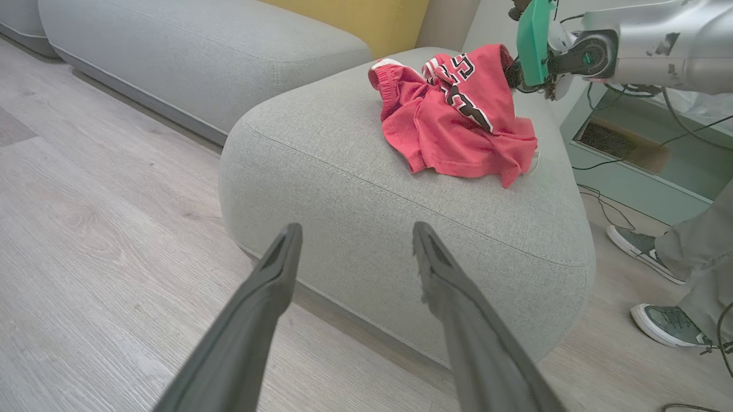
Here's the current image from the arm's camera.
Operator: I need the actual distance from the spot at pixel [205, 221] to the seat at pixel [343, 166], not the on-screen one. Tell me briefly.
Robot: That's roughly 47.9 cm.
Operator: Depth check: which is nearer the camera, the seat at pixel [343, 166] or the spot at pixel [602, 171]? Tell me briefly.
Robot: The seat at pixel [343, 166] is in front.
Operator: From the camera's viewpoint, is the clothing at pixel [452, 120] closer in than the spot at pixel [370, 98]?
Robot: yes
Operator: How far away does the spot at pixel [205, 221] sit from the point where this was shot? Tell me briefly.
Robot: It's about 66.8 cm away.
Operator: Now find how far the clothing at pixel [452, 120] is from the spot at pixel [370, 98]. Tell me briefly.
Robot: Close to 18.1 cm.
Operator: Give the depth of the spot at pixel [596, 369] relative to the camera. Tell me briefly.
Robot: About 57.8 cm.
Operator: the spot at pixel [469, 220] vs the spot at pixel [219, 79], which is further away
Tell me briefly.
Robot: The spot at pixel [219, 79] sits farther back.
